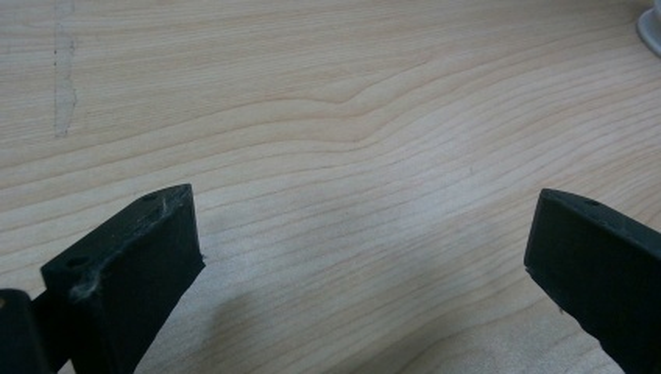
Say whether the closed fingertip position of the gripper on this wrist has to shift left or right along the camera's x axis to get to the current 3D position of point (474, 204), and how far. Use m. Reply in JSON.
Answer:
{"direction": "right", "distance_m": 0.049}

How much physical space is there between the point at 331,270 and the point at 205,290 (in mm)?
43

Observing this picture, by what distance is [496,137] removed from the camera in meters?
0.158

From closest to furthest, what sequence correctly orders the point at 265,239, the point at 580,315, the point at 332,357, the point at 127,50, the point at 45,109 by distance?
the point at 580,315, the point at 332,357, the point at 265,239, the point at 45,109, the point at 127,50

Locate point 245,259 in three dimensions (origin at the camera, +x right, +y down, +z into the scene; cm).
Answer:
(-3.0, 2.5, 11.9)

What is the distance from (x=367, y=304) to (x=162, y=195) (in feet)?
0.235

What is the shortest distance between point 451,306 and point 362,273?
32mm

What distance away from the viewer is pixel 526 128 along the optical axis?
162 millimetres

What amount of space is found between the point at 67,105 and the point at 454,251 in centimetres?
18.0

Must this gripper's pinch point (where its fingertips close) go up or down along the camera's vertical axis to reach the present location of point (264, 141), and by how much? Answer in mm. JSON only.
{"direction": "up", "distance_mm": 28}

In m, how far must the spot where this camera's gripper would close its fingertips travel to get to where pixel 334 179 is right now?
0.029

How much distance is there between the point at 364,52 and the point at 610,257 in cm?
15.5

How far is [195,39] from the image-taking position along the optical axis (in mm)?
188

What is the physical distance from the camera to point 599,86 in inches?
7.22

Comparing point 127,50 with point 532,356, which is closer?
point 532,356

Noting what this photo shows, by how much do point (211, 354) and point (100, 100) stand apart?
12.9 cm

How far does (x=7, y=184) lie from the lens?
0.428ft

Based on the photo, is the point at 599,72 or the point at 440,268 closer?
the point at 440,268

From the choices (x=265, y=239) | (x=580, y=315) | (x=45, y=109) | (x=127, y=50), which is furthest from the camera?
(x=127, y=50)

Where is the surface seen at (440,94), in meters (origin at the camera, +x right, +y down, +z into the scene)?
(0.056, -0.048, 0.173)

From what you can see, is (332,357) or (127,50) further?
(127,50)

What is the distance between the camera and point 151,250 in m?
0.068

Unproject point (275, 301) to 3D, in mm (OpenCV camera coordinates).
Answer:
(-18, 38, 112)

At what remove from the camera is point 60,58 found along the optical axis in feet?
0.565

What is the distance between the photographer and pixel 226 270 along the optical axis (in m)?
0.116

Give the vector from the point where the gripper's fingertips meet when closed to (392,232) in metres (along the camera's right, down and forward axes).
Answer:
(0.014, 0.010, 0.014)

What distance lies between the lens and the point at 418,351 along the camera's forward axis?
10.5 cm
